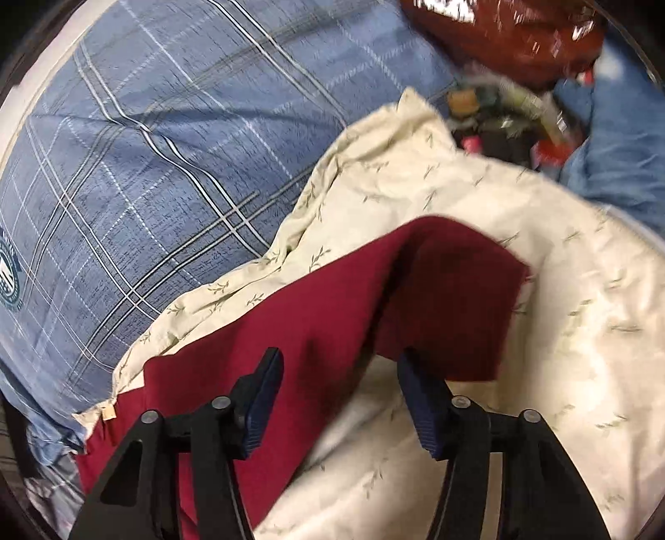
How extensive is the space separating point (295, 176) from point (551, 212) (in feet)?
0.68

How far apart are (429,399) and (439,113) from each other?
27.0 centimetres

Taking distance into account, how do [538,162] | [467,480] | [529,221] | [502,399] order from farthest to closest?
1. [538,162]
2. [529,221]
3. [502,399]
4. [467,480]

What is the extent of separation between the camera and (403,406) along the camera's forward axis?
0.11 m

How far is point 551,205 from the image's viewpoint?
0.12 m

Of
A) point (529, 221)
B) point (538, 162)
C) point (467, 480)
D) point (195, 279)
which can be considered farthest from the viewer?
point (195, 279)

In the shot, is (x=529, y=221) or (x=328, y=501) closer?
(x=328, y=501)

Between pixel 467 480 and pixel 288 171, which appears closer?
pixel 467 480

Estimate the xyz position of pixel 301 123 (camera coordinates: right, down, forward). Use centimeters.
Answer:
(-2.8, -13.3, 20.5)

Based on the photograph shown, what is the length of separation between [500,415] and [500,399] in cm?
4.3

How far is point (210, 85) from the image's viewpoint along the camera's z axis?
0.17 metres

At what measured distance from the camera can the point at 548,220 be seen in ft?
0.37

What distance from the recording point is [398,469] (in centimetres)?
9.6

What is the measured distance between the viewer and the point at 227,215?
0.22m

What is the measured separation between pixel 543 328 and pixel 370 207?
0.15 meters

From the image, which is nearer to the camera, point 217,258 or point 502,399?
point 502,399

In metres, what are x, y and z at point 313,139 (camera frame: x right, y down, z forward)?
(-0.018, -0.120, 0.214)

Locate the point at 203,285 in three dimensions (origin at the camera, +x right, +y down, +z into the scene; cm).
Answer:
(-13.5, 1.4, 24.5)

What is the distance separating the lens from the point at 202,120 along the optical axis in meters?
0.18

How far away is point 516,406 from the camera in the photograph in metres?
0.09

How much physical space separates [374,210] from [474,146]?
5.32 inches

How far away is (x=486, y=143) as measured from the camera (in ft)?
0.64

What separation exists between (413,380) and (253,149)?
212 mm
